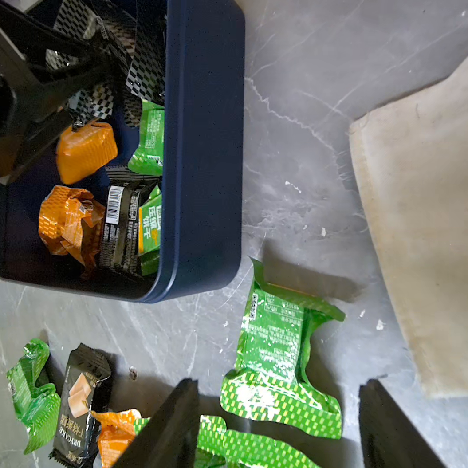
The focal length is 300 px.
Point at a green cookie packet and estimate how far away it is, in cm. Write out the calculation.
Pixel: (266, 390)
Endpoints: (278, 421), (308, 295)
Size in the image = √((308 - 278)² + (421 - 295)²) = 130 px
Real size ≈ 7.1 cm
Depth = focal length × real size / size in the image = 300 × 7.1 / 130 = 16.4 cm
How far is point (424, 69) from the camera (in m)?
0.148
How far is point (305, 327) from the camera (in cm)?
15.3
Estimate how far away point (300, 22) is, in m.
0.181
